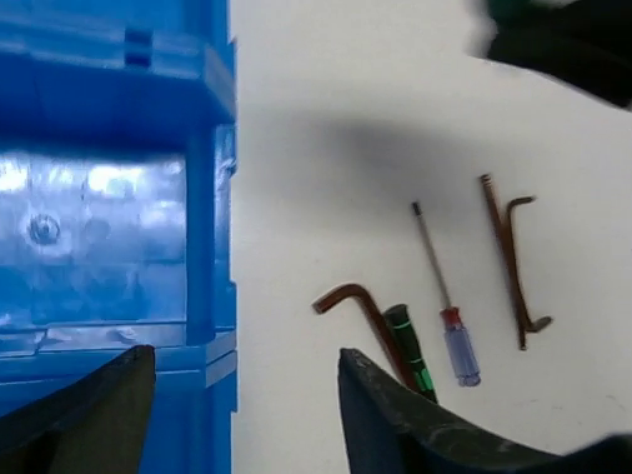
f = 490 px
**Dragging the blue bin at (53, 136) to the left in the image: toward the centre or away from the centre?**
away from the centre

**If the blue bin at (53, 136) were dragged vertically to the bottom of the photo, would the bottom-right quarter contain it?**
no

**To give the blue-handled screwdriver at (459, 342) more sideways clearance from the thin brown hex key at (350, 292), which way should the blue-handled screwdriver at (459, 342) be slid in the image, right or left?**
right

